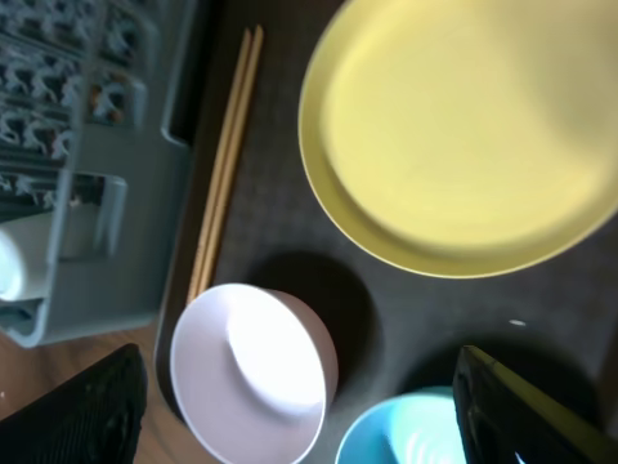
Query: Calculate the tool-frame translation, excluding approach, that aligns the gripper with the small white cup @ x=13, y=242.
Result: Left 0.199 metres; down 0.058 metres.
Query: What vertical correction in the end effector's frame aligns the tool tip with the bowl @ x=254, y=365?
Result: Down 0.150 metres.
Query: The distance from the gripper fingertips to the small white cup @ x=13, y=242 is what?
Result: Roughly 0.280 metres.
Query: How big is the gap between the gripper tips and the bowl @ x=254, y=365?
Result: Roughly 0.229 metres.
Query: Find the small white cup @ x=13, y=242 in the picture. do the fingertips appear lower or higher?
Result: Lower.
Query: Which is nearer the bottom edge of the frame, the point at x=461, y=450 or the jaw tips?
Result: The point at x=461, y=450.
